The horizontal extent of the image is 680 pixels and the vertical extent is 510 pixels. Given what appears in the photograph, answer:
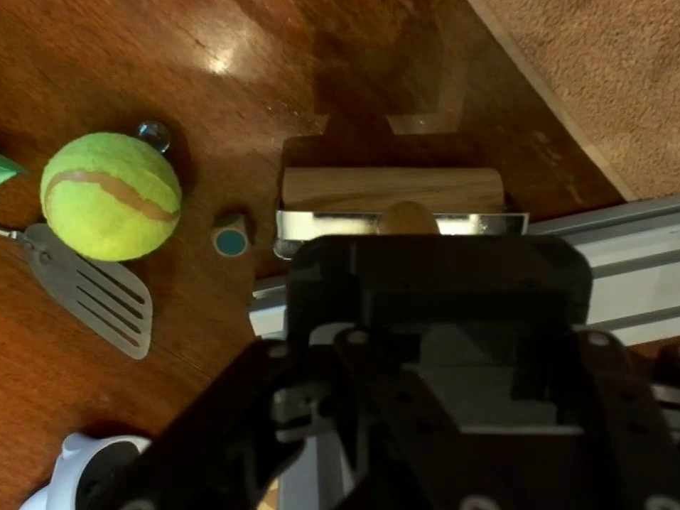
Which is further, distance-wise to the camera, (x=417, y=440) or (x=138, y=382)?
(x=138, y=382)

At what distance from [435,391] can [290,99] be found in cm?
19.4

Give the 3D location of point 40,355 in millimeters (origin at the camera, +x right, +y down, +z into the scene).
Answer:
(-194, 65, 339)

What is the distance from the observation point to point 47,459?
380 millimetres

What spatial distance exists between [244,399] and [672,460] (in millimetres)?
72

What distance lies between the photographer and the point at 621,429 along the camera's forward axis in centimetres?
8.6

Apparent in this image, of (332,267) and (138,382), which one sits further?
(138,382)

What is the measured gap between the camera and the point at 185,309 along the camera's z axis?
1.095 feet

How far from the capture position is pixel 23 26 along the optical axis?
0.253m

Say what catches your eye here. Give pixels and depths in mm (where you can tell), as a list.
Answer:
- shiny metal strip (314, 225)
- tennis ball (110, 198): 236 mm
- slotted spatula (109, 304): 300 mm
- glass marble (155, 133)
- wood bar (391, 187)
- round handle (408, 218)

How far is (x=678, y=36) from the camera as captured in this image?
10.82 inches

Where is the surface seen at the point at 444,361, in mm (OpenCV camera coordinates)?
(27, 28, 134)

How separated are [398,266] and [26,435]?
0.348 meters

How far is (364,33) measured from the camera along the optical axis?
10.48 inches

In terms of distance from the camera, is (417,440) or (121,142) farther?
(121,142)

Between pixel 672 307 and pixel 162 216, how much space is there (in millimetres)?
296

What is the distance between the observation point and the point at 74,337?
13.21 inches

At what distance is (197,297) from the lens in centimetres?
33.0
